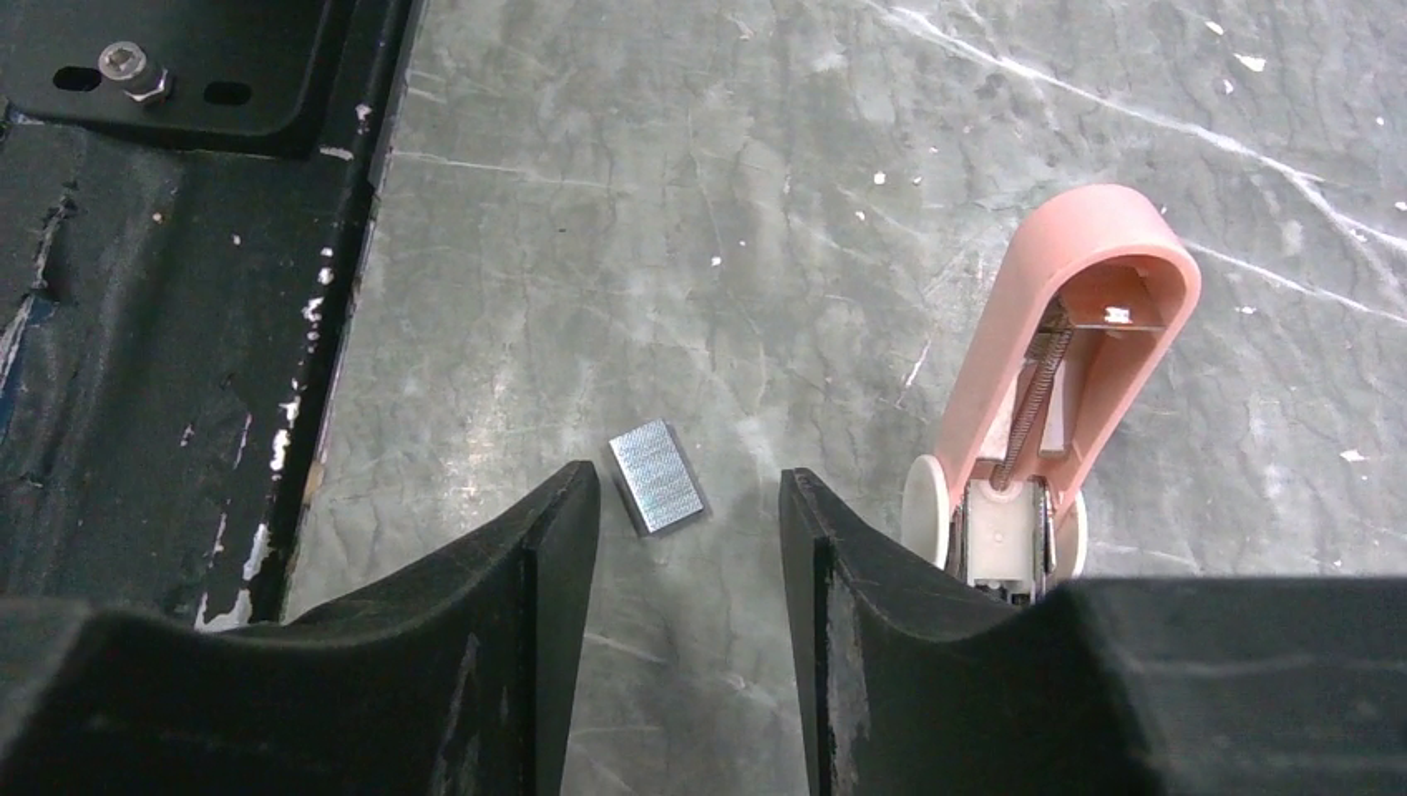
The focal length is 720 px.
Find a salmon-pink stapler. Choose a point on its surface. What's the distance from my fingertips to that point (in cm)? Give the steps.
Where the fingertips would meet: pixel (688, 485), depth ≈ 14.9 cm
Salmon-pink stapler: pixel (1097, 289), depth ≈ 9.9 cm
Ahead = object depth − fingertip depth = 9.9 − 14.9 = -5.0 cm
Right of the fingertips ≈ 5.8 cm
Down from the fingertips ≈ -3.3 cm
Straight-line distance = √(ahead² + right² + down²) = √((-5.0)² + 5.8² + (-3.3)²) = 8.3 cm
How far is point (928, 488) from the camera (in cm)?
13.4
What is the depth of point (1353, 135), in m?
0.176
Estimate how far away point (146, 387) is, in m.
0.157
